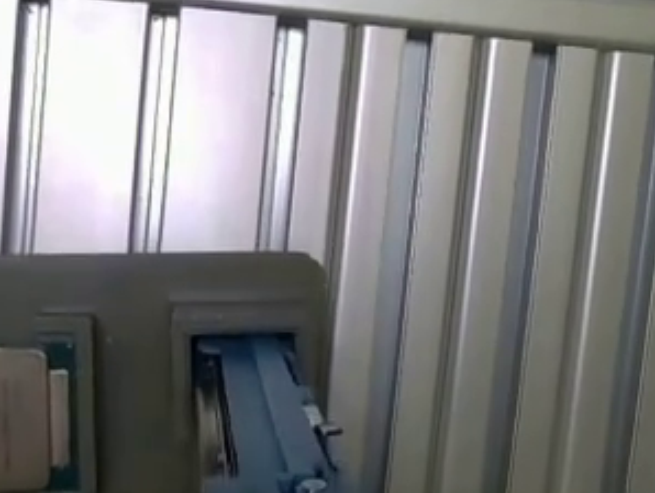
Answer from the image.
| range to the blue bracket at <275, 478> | 16 centimetres. |
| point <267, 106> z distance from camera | 27 centimetres. |
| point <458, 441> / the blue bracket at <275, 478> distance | 14 centimetres. |
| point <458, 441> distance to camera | 28 centimetres. |
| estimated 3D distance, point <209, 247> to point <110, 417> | 6 centimetres. |
